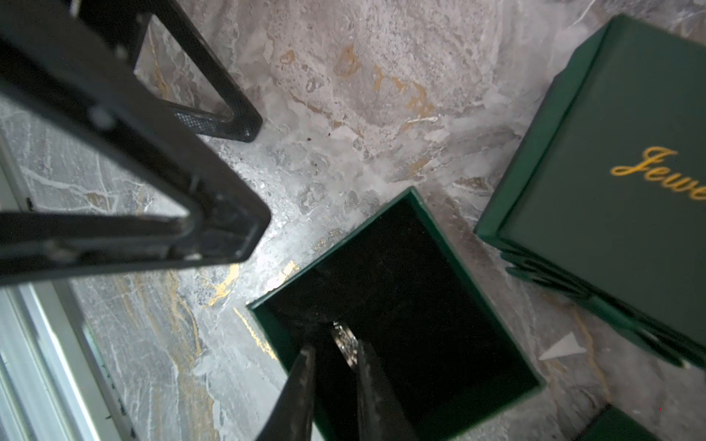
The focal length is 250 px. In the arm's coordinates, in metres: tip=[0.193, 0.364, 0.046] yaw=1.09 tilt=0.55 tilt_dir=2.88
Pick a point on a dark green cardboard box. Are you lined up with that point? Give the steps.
Dark green cardboard box: pixel (594, 221)
Going straight down, the gripper lands at: (343, 348)
Error right in the picture ≈ 0.086 m
Error up in the picture ≈ 0.049 m
Picture right, in the arm's axes = (cos(yaw), sin(yaw)) = (cos(1.09), sin(1.09)) = (0.462, 0.887)
Picture up, in the arm's axes = (-sin(yaw), cos(yaw)) = (-0.887, 0.462)
Move = error right × picture right + error up × picture up = 0.086 × (0.462, 0.887) + 0.049 × (-0.887, 0.462) = (-0.004, 0.099) m
New position = tip + move = (0.193, 0.364) + (-0.004, 0.099) = (0.189, 0.463) m
Distance to move = √((-0.004)² + 0.099²) = 0.099 m
Lined up (within 0.02 m)? 0.099 ≥ 0.02, so no
